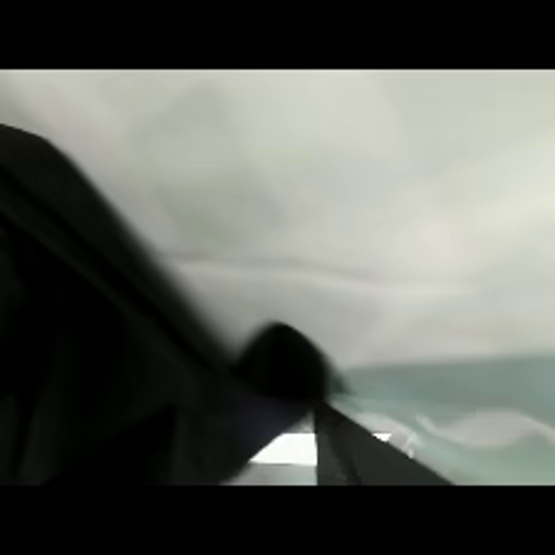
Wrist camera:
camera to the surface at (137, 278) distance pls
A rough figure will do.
21cm
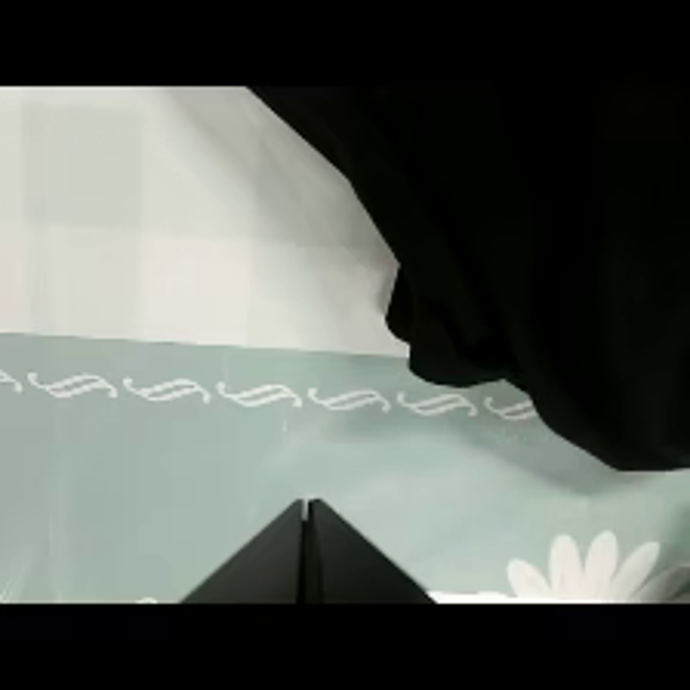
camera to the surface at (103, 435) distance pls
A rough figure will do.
29cm
